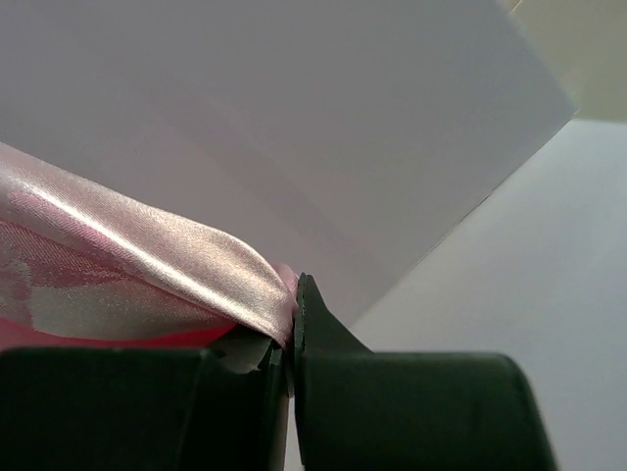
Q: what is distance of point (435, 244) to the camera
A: 68cm
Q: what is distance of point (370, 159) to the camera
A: 62cm
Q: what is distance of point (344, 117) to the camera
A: 59cm
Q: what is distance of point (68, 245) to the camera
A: 10cm
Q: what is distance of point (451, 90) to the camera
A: 60cm
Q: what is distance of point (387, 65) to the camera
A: 57cm
